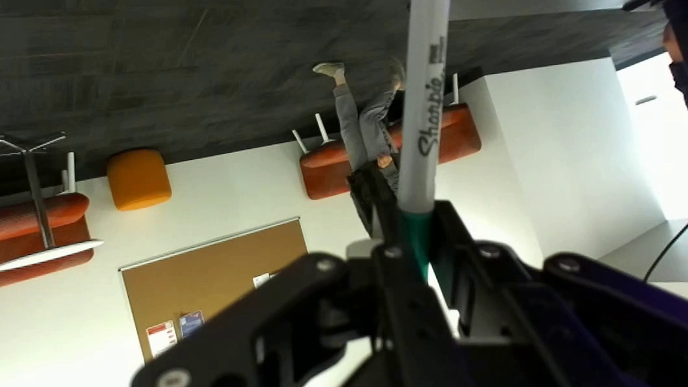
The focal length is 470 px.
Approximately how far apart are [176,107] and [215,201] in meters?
1.892

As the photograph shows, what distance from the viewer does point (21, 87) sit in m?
2.390

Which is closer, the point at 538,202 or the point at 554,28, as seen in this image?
the point at 554,28

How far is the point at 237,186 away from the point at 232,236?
1.861 feet

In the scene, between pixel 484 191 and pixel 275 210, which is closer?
pixel 484 191

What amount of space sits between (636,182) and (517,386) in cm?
644.3

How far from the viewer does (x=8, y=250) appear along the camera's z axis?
3969mm

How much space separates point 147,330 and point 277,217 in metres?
1.807

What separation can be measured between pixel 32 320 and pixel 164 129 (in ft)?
7.089

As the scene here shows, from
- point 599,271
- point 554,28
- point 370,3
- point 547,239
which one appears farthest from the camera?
point 547,239

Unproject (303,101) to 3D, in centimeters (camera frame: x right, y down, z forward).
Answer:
(-37.7, -86.2, 439.7)

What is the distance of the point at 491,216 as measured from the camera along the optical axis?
16.768 feet

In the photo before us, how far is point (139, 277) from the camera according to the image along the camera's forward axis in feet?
15.490

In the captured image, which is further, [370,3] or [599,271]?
[370,3]

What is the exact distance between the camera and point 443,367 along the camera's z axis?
7.9cm

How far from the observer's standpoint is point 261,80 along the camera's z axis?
3422 mm

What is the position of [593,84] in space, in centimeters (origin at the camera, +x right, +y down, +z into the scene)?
(287.7, -126.3, 557.5)

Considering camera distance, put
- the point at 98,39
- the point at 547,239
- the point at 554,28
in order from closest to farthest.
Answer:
the point at 98,39 < the point at 554,28 < the point at 547,239

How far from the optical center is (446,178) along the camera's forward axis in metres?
5.435

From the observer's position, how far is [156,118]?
11.791 feet

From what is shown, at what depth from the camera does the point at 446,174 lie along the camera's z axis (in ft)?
17.791

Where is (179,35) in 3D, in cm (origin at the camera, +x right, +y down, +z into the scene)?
(-82.2, -78.9, 232.4)

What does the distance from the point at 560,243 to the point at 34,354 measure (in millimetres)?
5077
